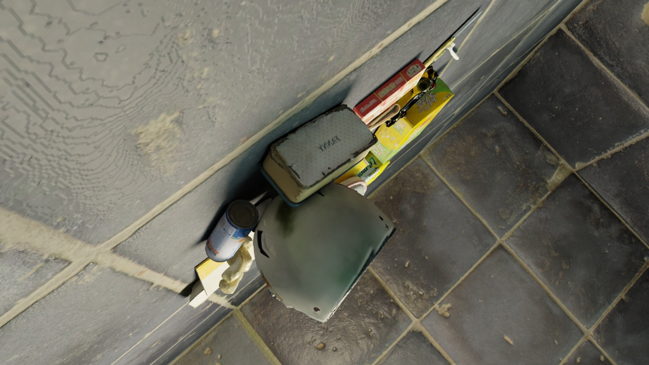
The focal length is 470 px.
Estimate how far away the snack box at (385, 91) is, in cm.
84.4
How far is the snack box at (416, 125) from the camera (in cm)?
115.3
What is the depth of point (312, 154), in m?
0.651
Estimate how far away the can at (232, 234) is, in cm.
77.5
